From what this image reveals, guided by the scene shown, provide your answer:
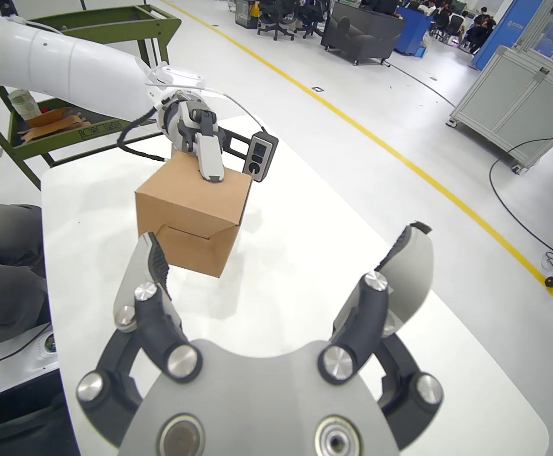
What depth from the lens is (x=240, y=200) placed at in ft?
0.629

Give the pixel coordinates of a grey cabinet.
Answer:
[506, 108]

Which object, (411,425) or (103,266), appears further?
(103,266)

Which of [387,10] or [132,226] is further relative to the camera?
[387,10]

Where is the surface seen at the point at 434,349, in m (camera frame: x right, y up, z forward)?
(0.289, -0.234, 0.333)

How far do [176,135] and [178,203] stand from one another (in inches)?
4.72

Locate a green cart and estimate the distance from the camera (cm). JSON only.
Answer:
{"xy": [92, 128], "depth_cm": 70.6}

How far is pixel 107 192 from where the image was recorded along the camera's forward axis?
0.430m

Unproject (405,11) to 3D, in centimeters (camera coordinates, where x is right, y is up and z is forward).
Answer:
(202.0, 303.2, 274.8)

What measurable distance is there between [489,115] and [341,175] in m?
1.857

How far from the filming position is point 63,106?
75.9 cm

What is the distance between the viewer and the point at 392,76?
2603mm

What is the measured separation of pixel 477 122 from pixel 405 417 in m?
2.998

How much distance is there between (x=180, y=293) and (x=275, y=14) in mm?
3458

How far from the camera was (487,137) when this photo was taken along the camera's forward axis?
193.4 cm

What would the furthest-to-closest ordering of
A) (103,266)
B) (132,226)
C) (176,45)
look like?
(176,45) → (132,226) → (103,266)

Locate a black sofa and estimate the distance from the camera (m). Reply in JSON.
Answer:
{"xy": [362, 35], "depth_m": 2.218}

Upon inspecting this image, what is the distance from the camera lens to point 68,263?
13.42 inches

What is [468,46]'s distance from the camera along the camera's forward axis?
398.4 cm

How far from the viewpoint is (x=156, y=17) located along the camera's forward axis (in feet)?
2.119
